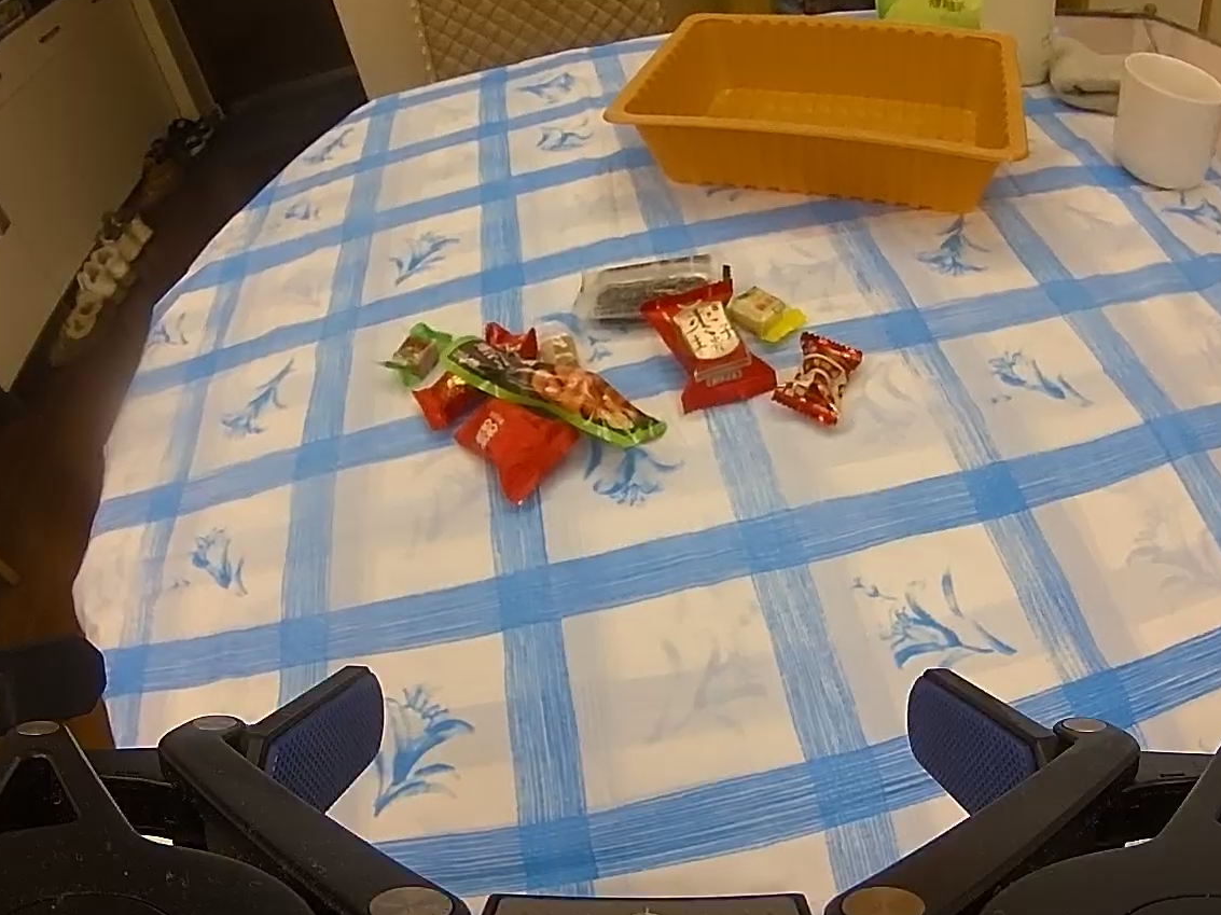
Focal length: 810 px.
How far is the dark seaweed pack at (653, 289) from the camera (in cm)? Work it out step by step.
True span ≈ 8.2 cm
Edges: (577, 302), (720, 278)
Span in pixels = √((720 - 577)² + (302 - 278)²) = 145 px
Distance from the camera = focal length · true span / span in pixels = 810 · 8.2 / 145 = 45.8 cm
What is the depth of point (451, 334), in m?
0.479
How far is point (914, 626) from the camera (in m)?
0.321
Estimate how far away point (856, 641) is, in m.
0.322
